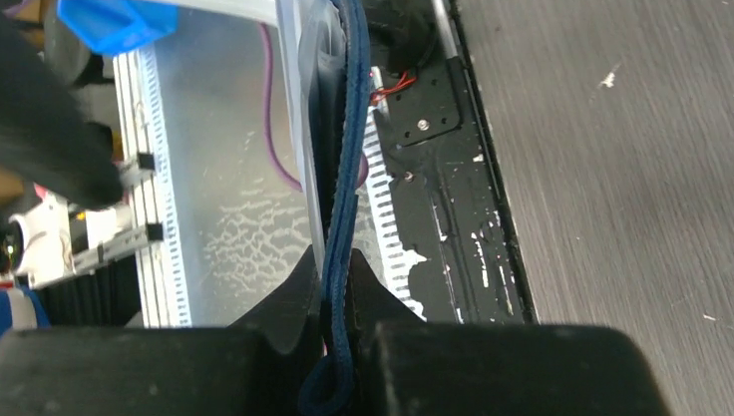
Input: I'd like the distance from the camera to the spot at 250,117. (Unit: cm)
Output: It's 56.1 cm away.
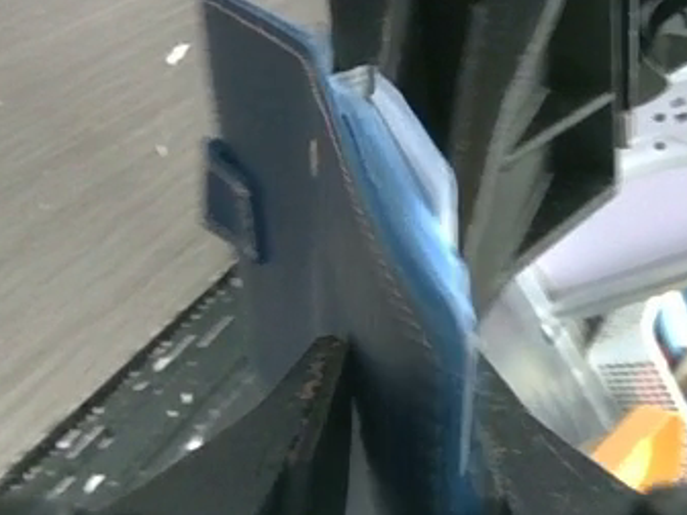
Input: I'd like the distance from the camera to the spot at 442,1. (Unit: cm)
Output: It's 19.2 cm away.
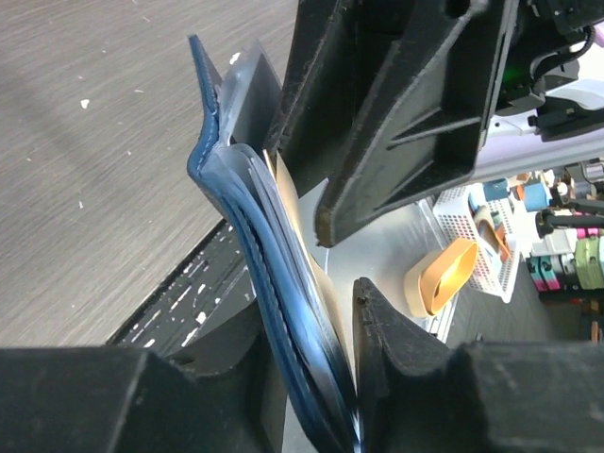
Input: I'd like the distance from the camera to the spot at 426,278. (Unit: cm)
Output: It's 79.1 cm away.
